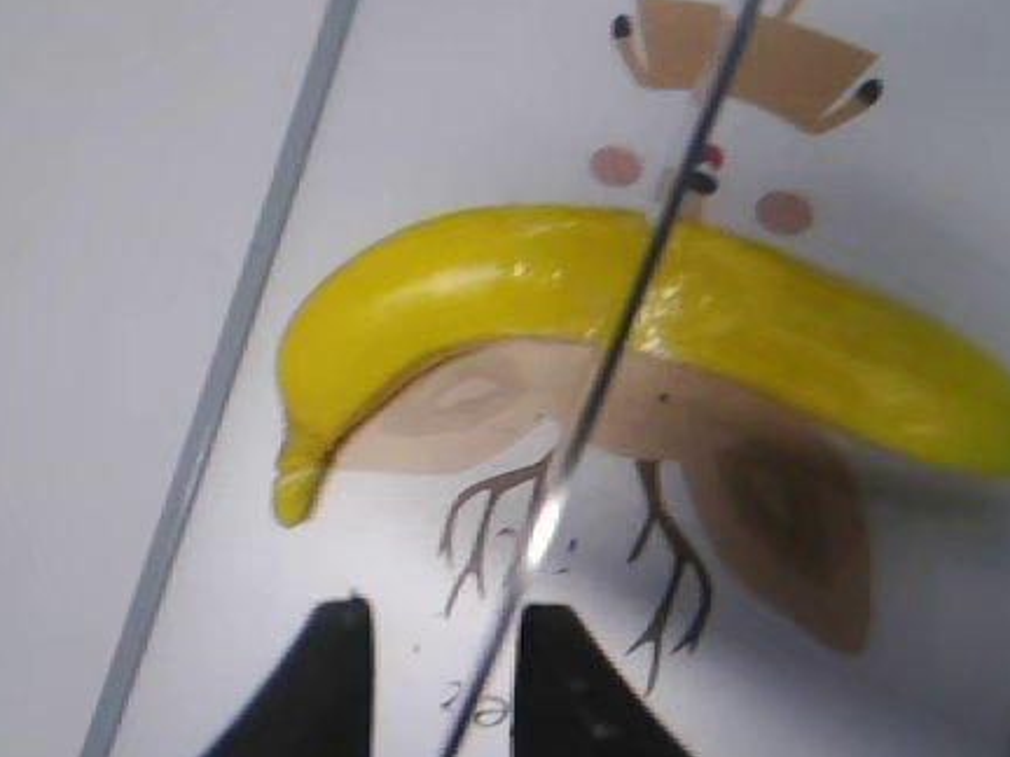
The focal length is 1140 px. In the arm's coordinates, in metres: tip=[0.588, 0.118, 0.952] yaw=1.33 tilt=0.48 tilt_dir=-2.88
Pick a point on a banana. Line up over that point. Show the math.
Banana: at (454, 283)
Where the gripper would land: (606, 558)
Gap right in the picture: about -0.032 m
Gap up in the picture: about 0.066 m
Picture right, in the arm's axes = (cos(yaw), sin(yaw)) = (cos(1.33), sin(1.33)) = (0.238, 0.971)
Picture up, in the arm's axes = (-sin(yaw), cos(yaw)) = (-0.971, 0.238)
Move = gap right * picture right + gap up * picture up = -0.032 * (0.238, 0.971) + 0.066 * (-0.971, 0.238) = (-0.072, -0.015) m
New position = tip + move = (0.588, 0.118) + (-0.072, -0.015) = (0.516, 0.103) m
Length of the move = sqrt((-0.072)^2 + (-0.015)^2) = 0.074 m
Already lined up (within 0.02 m)? 0.074 >= 0.02, so no
